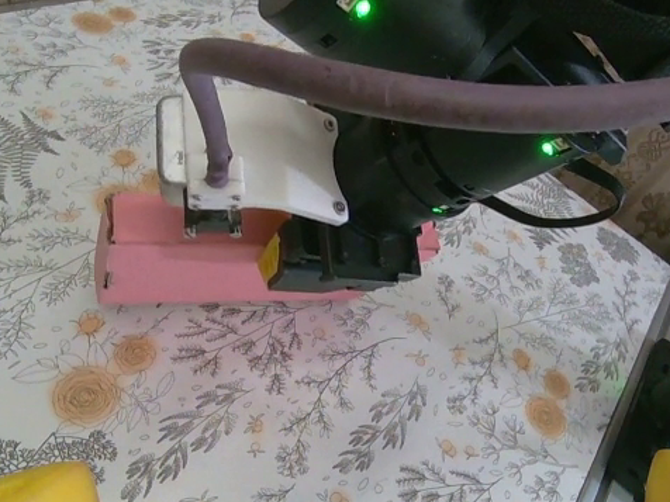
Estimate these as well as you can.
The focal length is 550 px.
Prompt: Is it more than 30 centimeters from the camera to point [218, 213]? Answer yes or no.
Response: No

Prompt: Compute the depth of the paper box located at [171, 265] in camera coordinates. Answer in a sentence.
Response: I'd say 32.5 centimeters.

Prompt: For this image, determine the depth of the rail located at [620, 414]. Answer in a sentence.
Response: That's 48.7 centimeters.

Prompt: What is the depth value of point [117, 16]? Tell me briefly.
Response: 63.8 centimeters or so.

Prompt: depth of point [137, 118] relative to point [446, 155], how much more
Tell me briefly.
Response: Roughly 32.9 centimeters farther from the camera.

